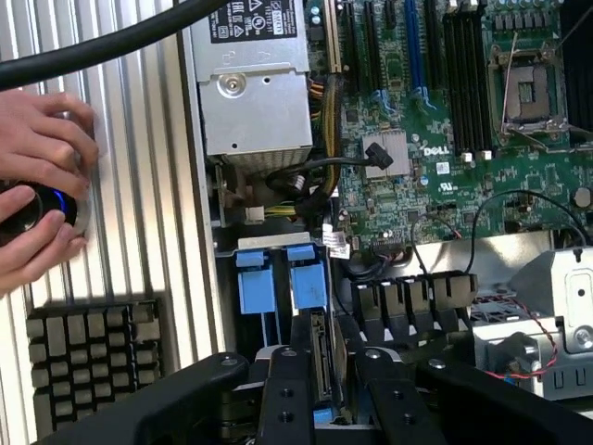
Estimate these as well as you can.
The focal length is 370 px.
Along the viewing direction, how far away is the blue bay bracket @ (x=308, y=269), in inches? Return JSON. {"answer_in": 9.0}
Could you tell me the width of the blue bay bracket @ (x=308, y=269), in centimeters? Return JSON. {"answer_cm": 2.1}
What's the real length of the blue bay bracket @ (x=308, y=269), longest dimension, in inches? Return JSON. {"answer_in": 1.6}
